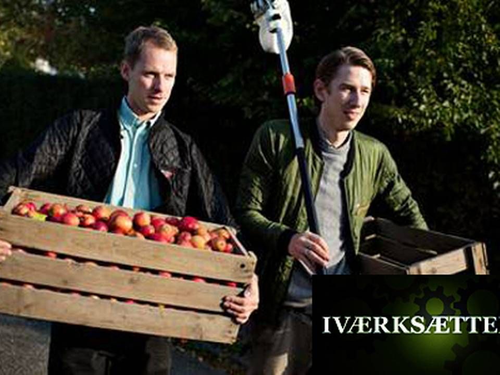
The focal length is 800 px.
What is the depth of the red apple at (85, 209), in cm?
268.2
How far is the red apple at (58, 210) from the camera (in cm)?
260.2
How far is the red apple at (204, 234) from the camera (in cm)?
272.1
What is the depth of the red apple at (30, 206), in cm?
262.5
